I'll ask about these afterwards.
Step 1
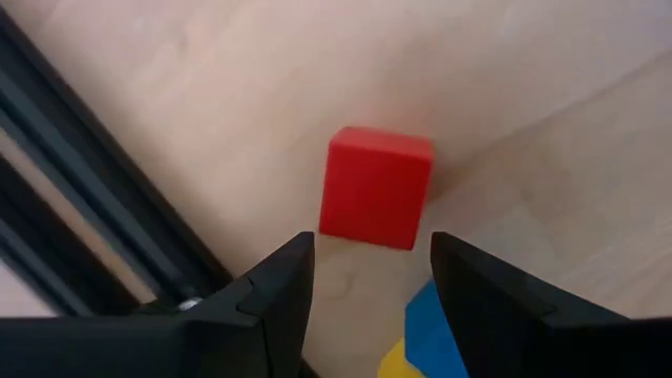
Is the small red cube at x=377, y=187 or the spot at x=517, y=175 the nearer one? the small red cube at x=377, y=187
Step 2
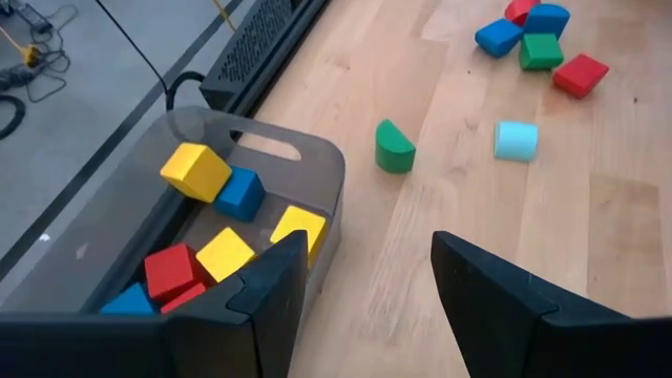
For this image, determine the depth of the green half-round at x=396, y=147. approximately 26.7 centimetres
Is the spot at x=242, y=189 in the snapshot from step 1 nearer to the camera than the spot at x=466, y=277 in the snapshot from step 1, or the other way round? the spot at x=466, y=277 in the snapshot from step 1
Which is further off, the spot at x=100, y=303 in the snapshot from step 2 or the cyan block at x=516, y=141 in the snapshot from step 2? the cyan block at x=516, y=141 in the snapshot from step 2
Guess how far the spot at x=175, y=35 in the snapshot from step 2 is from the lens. approximately 186.2 centimetres
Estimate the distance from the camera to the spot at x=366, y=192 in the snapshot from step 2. approximately 28.2 centimetres
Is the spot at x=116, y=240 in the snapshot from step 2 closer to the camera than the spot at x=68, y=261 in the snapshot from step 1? no
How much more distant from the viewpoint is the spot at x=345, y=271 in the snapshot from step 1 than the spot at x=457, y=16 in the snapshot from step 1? approximately 3.6 centimetres
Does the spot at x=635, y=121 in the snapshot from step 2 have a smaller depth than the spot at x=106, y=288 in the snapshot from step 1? no
